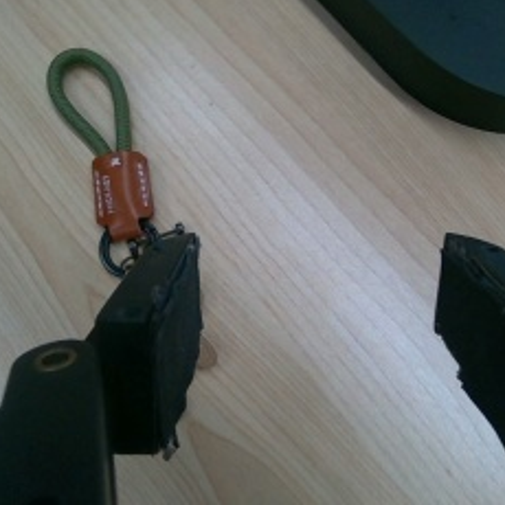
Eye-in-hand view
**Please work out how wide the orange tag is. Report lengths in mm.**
The orange tag: about 25 mm.

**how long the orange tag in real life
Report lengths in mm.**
Looks like 40 mm.

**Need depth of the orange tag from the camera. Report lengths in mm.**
About 212 mm.

